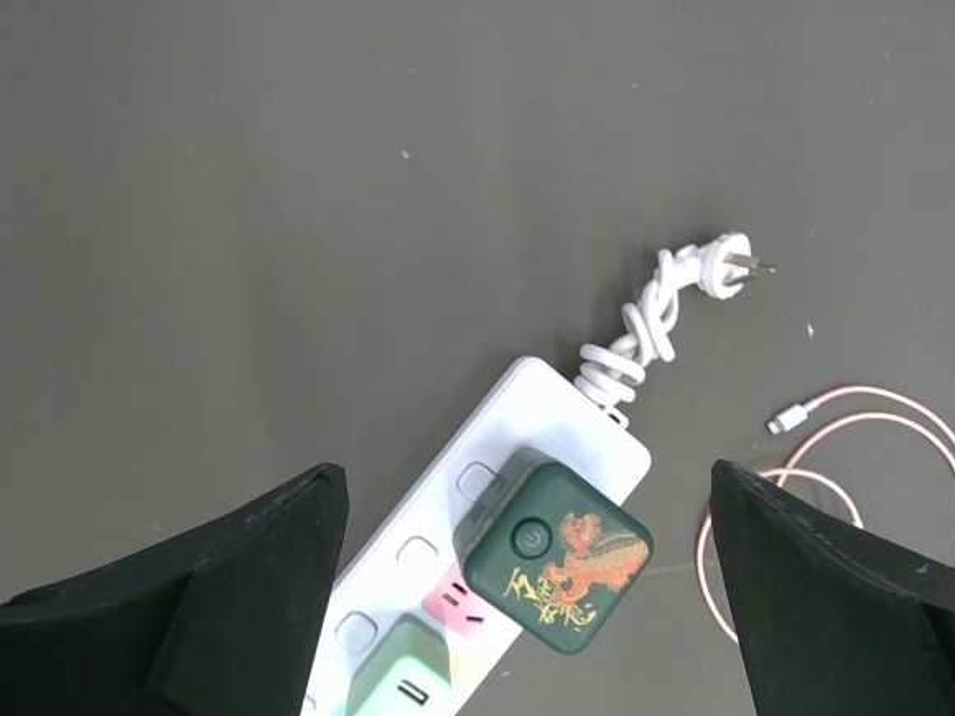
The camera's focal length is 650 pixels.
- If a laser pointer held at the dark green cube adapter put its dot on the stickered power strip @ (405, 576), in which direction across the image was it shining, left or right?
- left
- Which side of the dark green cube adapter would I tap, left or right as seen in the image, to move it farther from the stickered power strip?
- left
